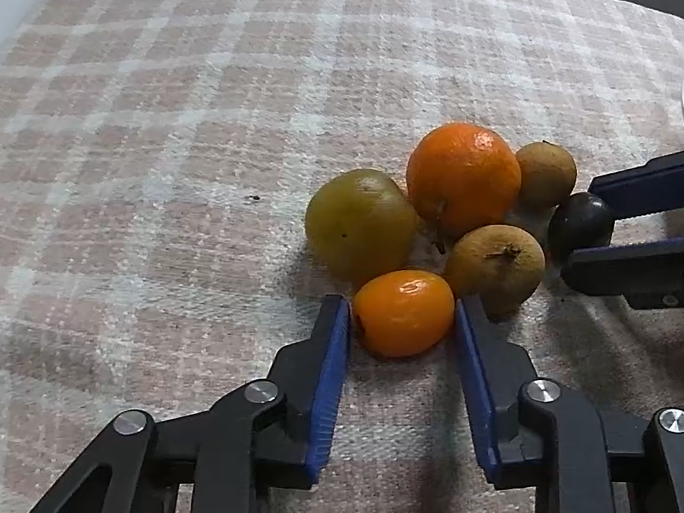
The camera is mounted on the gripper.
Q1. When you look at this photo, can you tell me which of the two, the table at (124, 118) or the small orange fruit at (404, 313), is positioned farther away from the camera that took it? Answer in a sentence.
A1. It would be the table.

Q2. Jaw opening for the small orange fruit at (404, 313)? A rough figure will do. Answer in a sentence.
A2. It measures about 3 centimetres.

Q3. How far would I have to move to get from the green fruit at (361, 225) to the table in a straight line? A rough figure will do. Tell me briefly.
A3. About 12 centimetres, straight-line.

